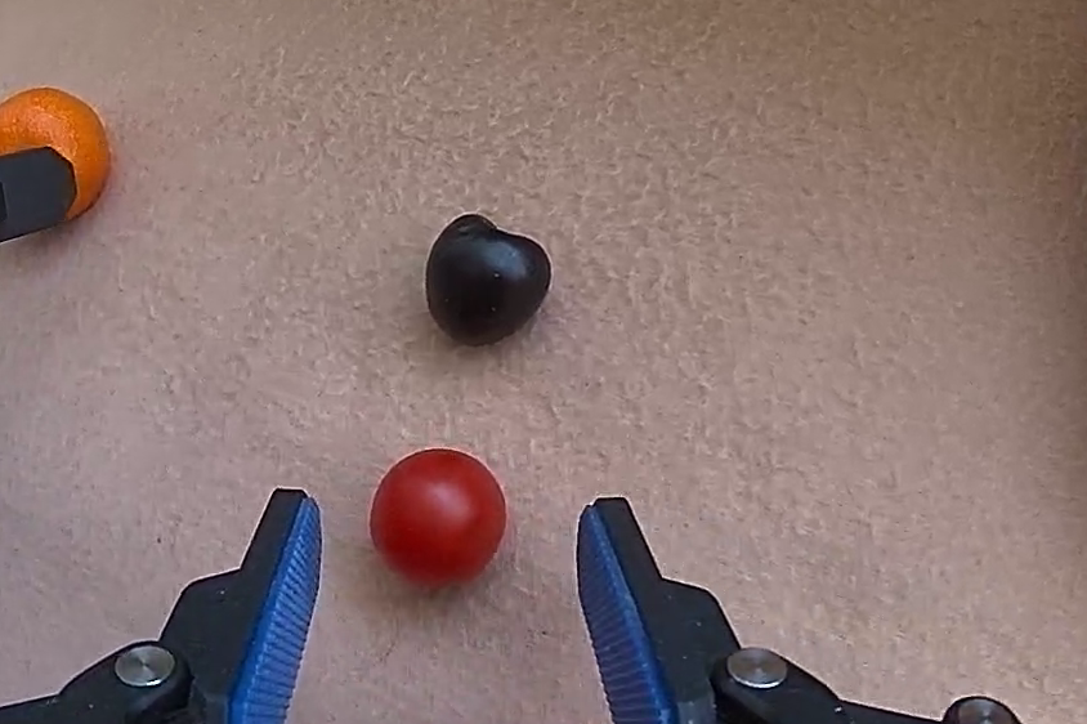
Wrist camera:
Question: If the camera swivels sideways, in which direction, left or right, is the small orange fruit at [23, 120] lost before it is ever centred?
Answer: right

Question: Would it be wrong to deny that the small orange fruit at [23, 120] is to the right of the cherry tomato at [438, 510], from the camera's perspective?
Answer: no

